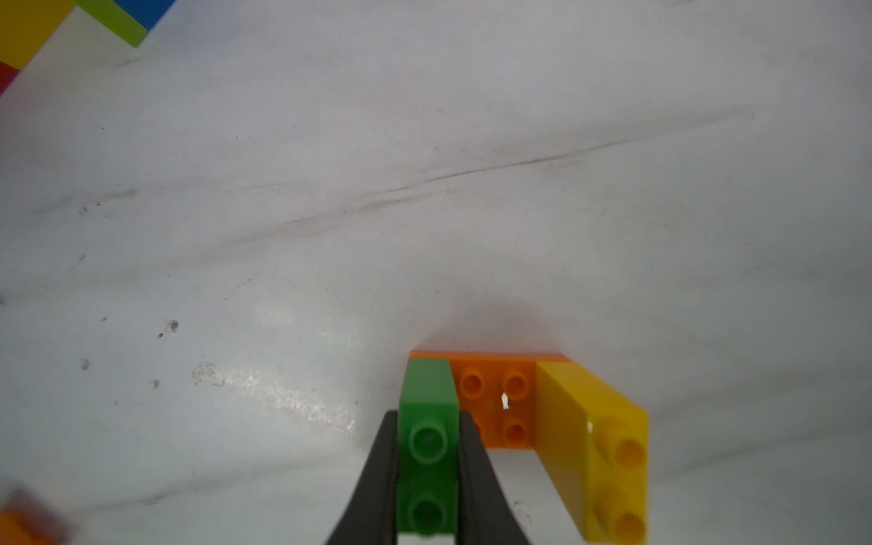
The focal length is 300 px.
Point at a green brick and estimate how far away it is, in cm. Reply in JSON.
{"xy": [428, 416], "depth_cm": 7.5}
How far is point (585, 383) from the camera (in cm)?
9.3
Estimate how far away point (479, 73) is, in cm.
12.4
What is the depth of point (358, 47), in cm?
12.3
